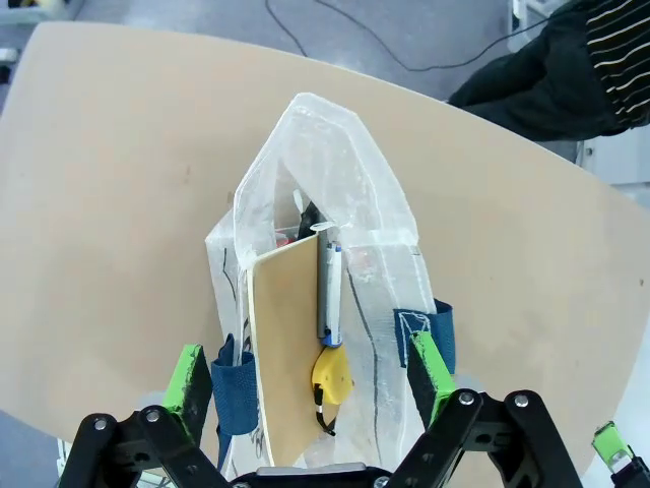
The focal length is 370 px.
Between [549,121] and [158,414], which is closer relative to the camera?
[158,414]

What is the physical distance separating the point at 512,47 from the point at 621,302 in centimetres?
151.1

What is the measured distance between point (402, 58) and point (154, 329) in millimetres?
1437

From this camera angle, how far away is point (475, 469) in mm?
501

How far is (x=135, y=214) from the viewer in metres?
0.387

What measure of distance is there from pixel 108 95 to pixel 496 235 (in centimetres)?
53.8

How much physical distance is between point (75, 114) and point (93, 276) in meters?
0.208

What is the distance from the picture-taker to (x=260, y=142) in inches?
15.95

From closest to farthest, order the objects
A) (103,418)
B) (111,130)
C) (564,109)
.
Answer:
(103,418) < (111,130) < (564,109)

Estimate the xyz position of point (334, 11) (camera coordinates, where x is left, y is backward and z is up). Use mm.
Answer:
(-10, -1299, 1052)

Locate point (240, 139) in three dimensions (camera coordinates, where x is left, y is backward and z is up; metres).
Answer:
(0.107, -0.401, 0.142)

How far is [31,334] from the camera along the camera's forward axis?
369 millimetres

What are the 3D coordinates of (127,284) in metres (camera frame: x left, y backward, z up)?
(0.245, -0.392, -0.027)

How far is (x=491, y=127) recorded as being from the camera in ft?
1.476

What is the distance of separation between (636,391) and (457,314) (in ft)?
3.255

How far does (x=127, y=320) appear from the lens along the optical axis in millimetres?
395

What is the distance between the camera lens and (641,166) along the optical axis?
3.484 ft

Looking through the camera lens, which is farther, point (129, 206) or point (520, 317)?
point (520, 317)

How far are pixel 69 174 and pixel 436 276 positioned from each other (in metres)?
0.483

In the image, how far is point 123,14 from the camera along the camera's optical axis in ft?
3.770

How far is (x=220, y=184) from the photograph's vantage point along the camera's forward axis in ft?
1.320

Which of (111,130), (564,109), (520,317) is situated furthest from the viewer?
(564,109)

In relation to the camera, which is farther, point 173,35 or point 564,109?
point 564,109
